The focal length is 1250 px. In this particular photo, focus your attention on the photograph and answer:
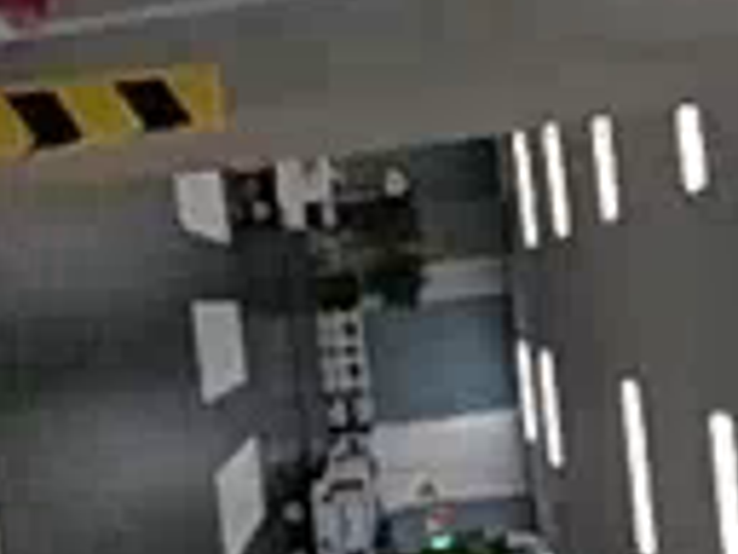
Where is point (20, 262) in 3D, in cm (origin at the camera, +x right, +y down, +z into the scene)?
(-101.8, -3.8, 363.9)

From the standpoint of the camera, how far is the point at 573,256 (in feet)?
26.330

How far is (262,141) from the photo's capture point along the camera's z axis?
2.485 m

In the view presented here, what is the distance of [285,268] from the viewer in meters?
8.488

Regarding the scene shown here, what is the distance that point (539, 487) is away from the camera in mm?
8465

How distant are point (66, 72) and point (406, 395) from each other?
6.549 m

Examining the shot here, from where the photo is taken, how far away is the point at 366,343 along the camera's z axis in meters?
8.551

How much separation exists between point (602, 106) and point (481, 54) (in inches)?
26.91

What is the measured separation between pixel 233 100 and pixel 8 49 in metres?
0.385

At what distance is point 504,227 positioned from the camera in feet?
28.178

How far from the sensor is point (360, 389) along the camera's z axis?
8510 mm

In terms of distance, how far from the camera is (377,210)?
28.112 feet

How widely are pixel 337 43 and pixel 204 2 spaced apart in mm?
233

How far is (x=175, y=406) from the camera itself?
5.888 metres

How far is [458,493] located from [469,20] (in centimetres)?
665.3

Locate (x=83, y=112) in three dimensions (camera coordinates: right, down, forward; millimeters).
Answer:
(-483, -274, 2125)

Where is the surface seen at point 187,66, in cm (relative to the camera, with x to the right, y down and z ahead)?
(-30.5, -34.9, 211.6)
